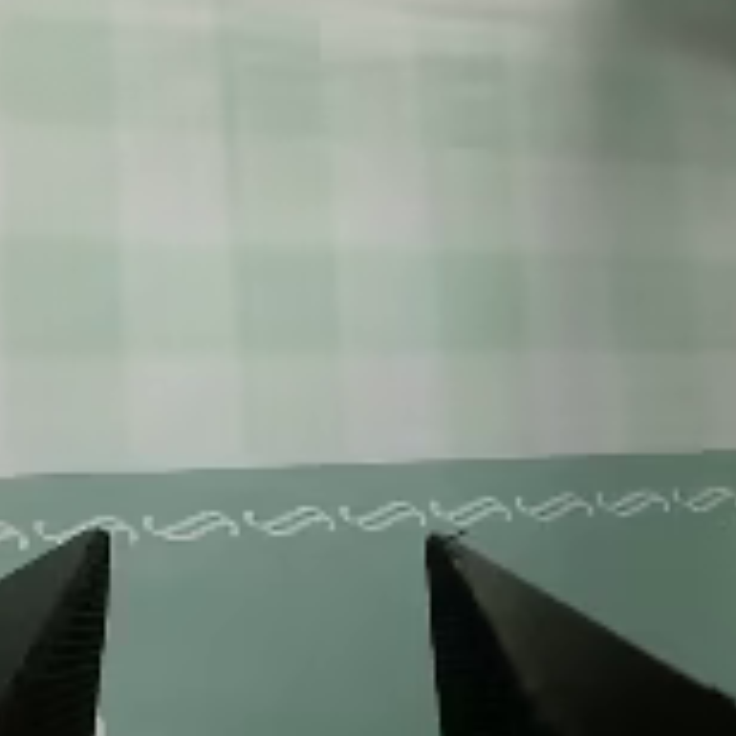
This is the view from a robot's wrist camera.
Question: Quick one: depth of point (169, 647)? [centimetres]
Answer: 35.8

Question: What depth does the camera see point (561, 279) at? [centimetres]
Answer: 44.6

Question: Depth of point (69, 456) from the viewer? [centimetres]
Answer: 35.7

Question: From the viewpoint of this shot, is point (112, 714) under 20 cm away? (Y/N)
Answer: N

